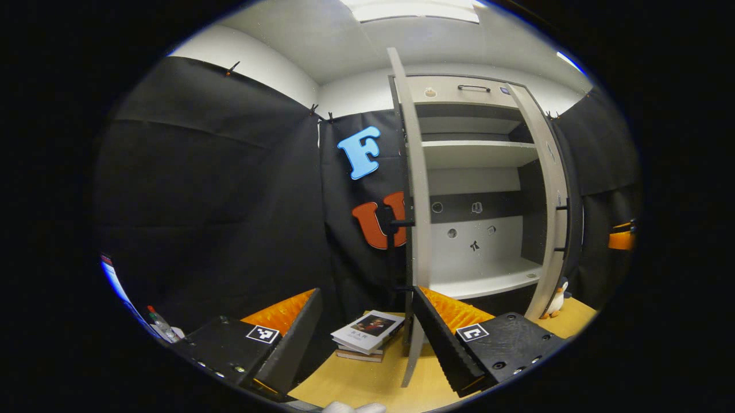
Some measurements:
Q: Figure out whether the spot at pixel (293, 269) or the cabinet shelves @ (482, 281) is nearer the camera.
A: cabinet shelves @ (482, 281)
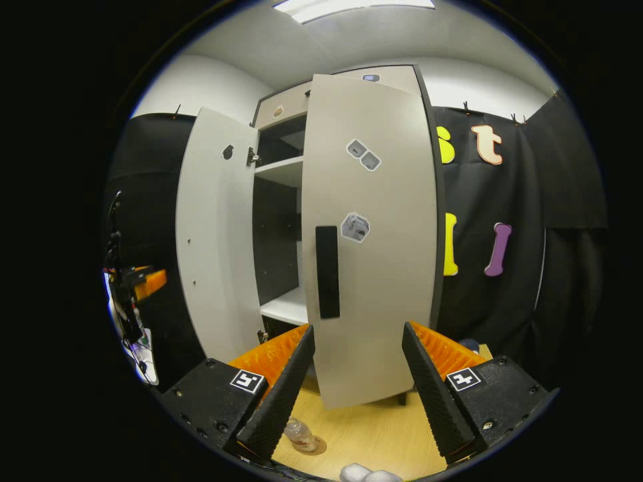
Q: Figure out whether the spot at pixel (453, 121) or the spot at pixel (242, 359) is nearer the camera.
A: spot at pixel (242, 359)
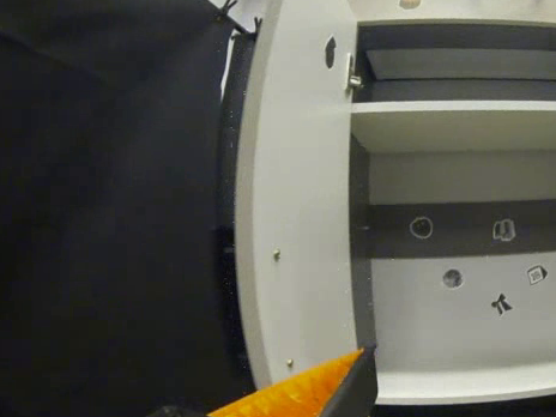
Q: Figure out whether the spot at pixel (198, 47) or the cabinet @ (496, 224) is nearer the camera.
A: cabinet @ (496, 224)
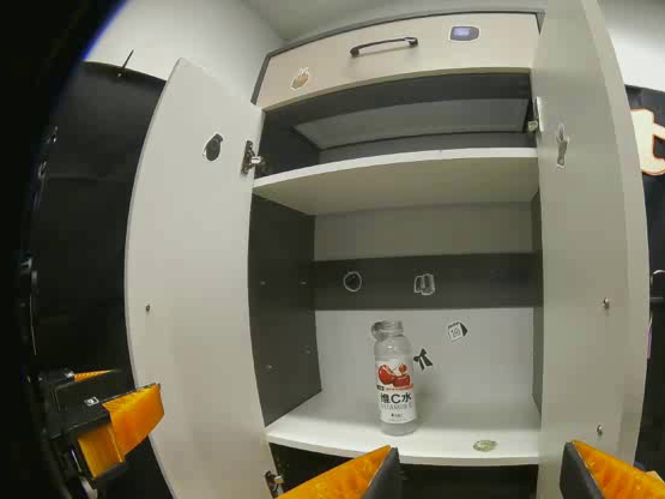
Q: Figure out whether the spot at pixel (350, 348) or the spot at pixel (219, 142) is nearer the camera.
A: spot at pixel (219, 142)
